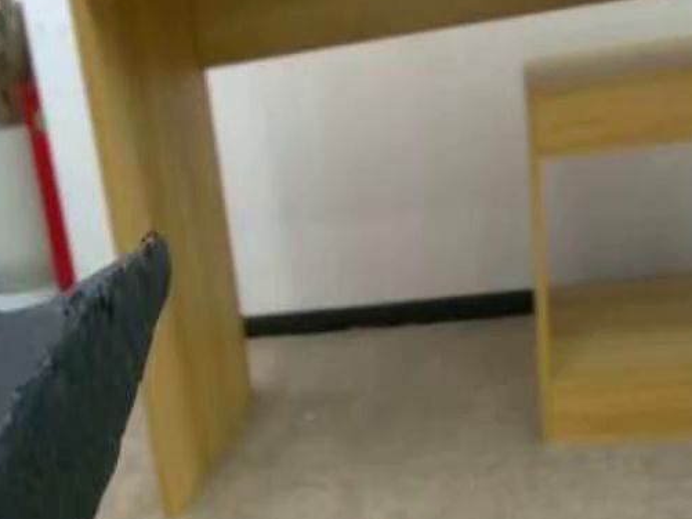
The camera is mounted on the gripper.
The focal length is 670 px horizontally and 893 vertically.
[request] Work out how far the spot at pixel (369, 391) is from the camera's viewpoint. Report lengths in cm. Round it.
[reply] About 145 cm.
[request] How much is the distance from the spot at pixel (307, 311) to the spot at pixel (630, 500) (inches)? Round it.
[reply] About 37 in.
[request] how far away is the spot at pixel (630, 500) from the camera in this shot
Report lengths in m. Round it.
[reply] About 1.01 m.
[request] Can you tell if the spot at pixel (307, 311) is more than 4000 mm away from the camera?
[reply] No.
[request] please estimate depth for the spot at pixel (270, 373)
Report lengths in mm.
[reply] About 1605 mm.
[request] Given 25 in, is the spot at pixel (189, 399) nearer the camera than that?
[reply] No.
